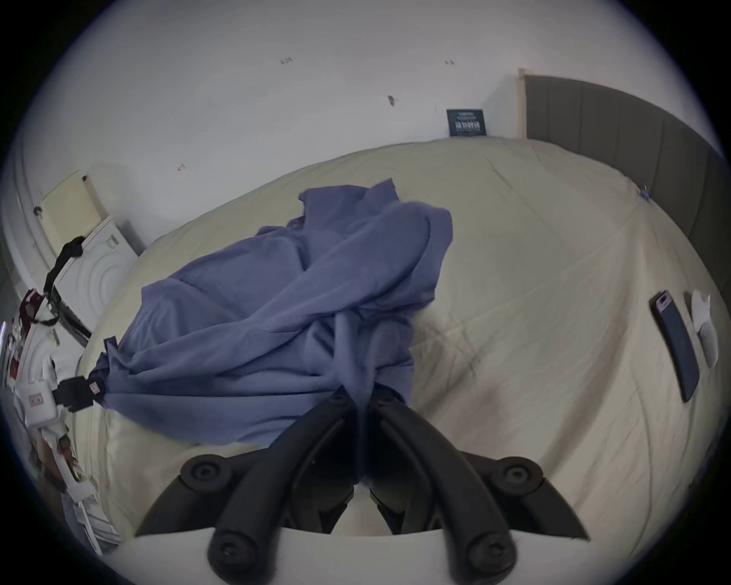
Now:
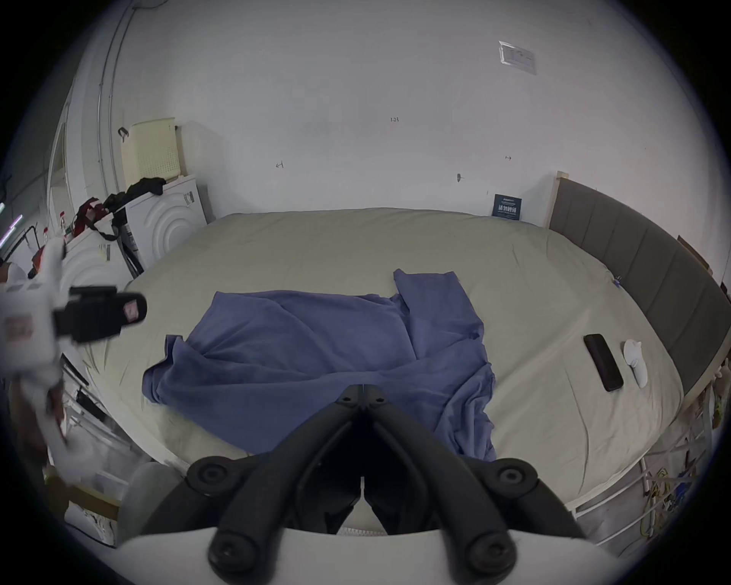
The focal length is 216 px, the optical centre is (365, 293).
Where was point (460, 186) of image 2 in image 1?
[396, 111]
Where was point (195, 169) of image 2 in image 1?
[113, 210]
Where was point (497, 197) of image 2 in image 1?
[450, 112]
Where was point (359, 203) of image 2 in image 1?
[278, 172]
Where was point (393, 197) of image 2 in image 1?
[316, 150]
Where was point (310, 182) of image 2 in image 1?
[217, 170]
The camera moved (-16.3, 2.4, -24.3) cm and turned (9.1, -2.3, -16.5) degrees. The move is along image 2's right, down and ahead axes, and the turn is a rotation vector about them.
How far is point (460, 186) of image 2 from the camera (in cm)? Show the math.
Match in image 1: (396, 111)
Lens distortion: too large to triangulate
Depth: about 98.2 cm
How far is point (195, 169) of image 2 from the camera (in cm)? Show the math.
Match in image 1: (113, 210)
Lens distortion: too large to triangulate
Depth: about 105.1 cm
